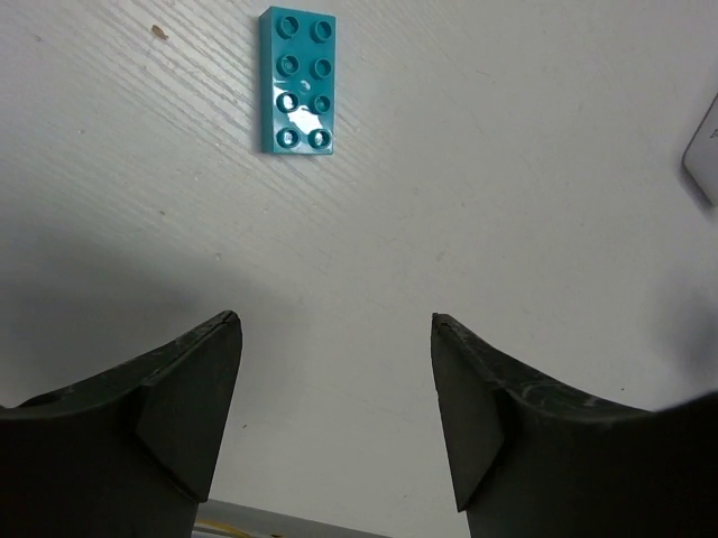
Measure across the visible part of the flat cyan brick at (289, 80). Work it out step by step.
Physical size ~ 3.5 cm
Edge pixels: (261, 80), (335, 81)
Apparent size = sqrt((335 - 261)**2 + (81 - 80)**2) = 74 px
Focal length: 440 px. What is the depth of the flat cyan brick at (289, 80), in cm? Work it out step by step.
Depth = focal length * physical size / apparent size = 440 * 3.5 / 74 = 20.8 cm
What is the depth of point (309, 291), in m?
0.258
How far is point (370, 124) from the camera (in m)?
0.247
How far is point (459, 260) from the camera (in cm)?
30.1
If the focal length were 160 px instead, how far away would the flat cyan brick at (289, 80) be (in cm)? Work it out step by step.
Depth = focal length * physical size / apparent size = 160 * 3.5 / 74 = 7.6 cm
